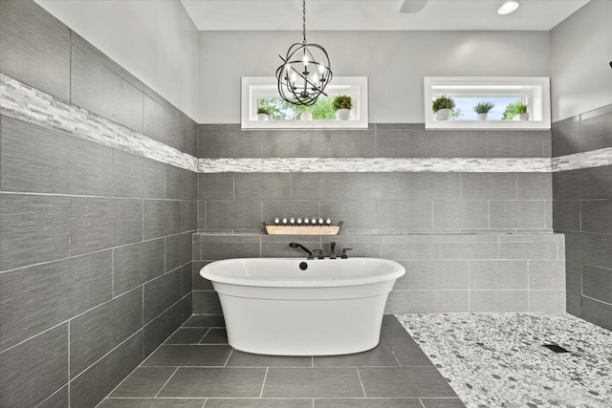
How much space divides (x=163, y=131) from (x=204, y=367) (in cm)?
186

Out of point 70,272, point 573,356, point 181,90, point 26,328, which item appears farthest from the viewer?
point 181,90

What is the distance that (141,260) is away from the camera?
242 cm

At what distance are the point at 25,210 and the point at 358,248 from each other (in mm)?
2699

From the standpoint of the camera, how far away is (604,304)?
2998 mm

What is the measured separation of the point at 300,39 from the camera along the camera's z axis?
368 centimetres

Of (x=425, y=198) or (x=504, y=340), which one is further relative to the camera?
(x=425, y=198)

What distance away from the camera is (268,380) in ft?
7.20

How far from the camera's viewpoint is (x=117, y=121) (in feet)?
6.98

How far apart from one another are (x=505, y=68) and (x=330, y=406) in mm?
3765

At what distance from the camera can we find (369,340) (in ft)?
8.57

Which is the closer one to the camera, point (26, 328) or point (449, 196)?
point (26, 328)

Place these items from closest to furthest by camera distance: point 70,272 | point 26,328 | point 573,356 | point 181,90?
point 26,328
point 70,272
point 573,356
point 181,90

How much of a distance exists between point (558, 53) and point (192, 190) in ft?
13.4

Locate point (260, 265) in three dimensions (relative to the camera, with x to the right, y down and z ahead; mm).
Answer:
(-432, 582, 3234)

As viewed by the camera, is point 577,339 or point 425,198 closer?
point 577,339

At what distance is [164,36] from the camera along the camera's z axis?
113 inches

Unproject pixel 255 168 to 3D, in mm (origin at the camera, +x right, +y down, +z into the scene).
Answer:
(-540, -380, 3656)

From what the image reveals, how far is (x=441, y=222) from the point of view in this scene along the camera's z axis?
3637 mm

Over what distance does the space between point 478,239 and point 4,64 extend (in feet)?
12.3

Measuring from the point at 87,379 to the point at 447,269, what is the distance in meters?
3.10

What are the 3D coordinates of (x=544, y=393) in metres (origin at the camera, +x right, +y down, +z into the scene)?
(1.42, 1.13, 2.02)

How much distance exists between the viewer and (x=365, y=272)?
3.18m
